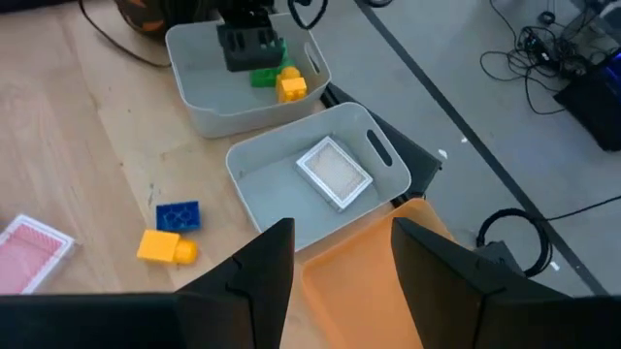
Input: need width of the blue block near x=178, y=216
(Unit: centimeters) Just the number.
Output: 4.7
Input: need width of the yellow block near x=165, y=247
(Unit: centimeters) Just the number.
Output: 3.1
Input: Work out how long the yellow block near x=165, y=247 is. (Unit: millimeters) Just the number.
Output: 60
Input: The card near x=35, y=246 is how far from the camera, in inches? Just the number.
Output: 12.9
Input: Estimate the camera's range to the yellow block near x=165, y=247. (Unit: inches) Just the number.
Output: 13.4
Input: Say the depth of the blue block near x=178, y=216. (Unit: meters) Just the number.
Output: 0.369
